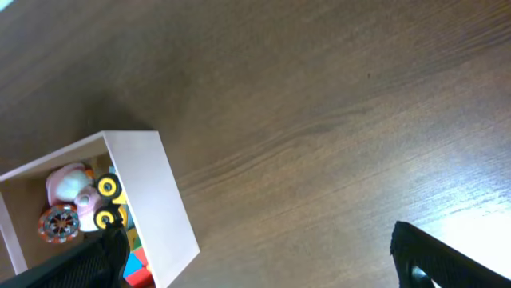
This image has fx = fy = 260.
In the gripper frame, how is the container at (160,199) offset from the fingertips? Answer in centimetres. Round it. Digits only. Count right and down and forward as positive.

[-12, 13, 19]

